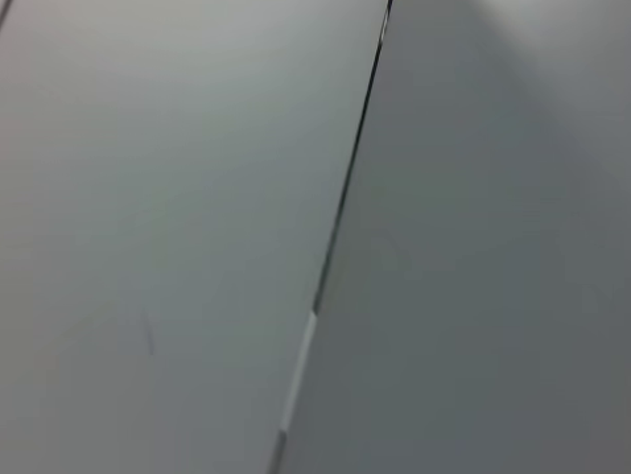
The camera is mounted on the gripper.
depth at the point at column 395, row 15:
91.6 cm
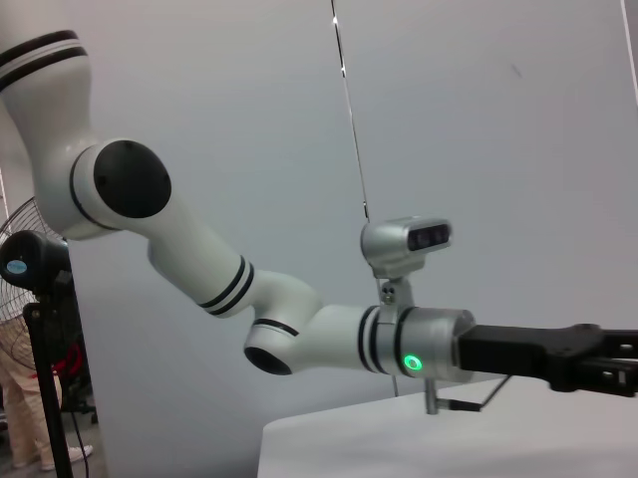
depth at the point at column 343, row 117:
87.0 cm
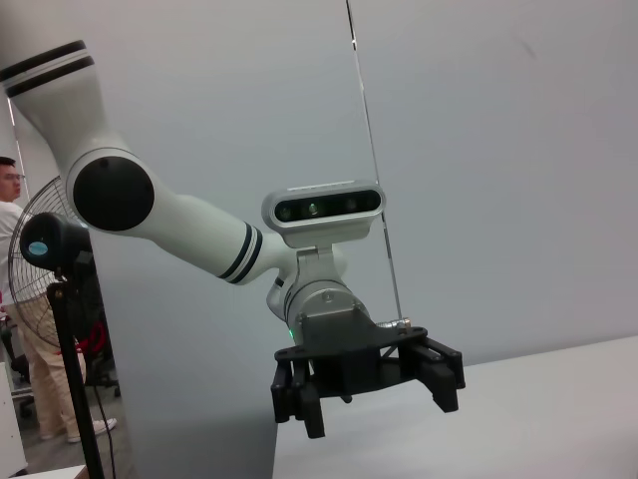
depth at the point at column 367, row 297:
90.9 cm
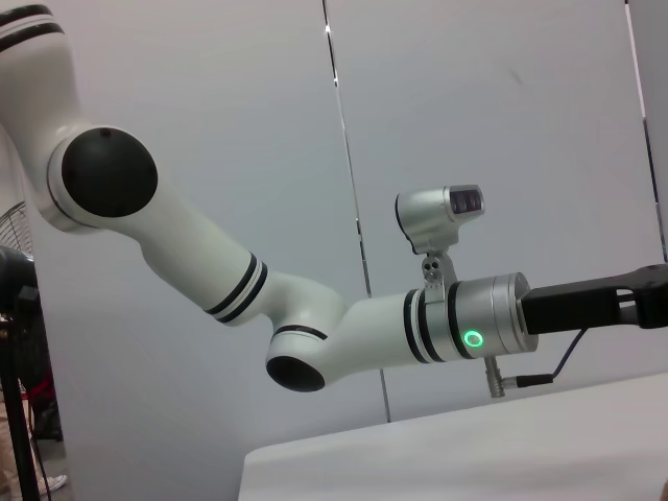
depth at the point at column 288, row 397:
87.6 cm
